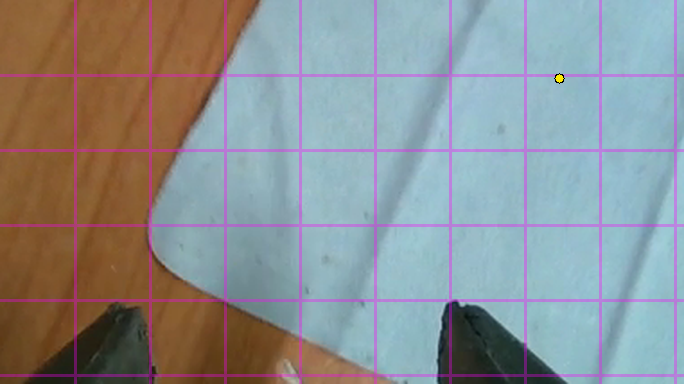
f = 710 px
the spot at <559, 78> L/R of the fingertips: right
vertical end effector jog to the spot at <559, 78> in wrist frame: up by 1.5 cm
